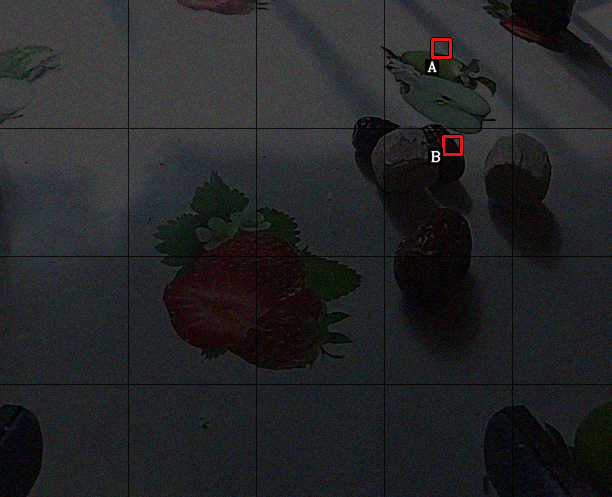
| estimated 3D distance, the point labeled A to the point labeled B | 5.6 inches |
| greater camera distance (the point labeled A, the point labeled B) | the point labeled A |
